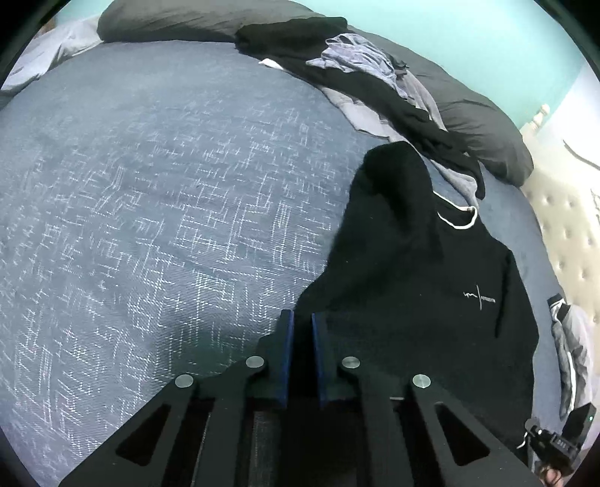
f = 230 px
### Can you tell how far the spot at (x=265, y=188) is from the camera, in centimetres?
18.3 cm

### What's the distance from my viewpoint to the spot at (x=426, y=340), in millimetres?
158 mm

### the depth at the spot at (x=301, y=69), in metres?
0.358 m

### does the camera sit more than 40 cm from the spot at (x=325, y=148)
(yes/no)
no

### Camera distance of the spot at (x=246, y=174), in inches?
7.2 in

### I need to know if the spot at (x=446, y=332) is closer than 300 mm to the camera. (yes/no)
yes

